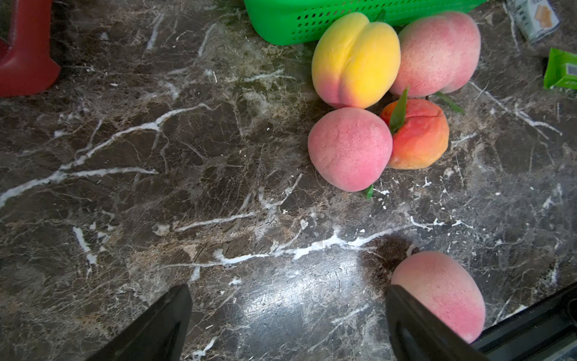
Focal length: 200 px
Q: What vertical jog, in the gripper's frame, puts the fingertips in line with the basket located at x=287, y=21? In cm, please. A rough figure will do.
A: 13 cm up.
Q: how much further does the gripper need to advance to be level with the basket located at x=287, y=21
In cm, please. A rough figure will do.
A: 17 cm.
